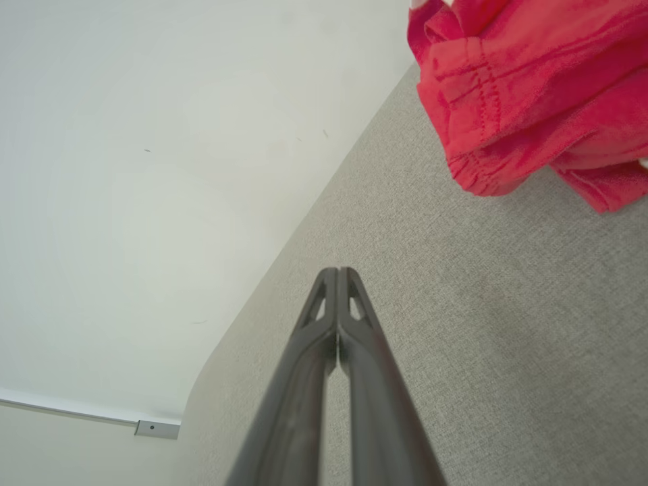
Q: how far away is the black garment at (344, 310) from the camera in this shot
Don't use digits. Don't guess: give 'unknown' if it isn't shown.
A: unknown
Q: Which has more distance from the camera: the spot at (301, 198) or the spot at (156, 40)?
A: the spot at (301, 198)
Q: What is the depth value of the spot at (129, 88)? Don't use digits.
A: fifty centimetres
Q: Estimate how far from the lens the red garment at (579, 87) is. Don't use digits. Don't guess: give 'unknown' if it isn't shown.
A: nine centimetres
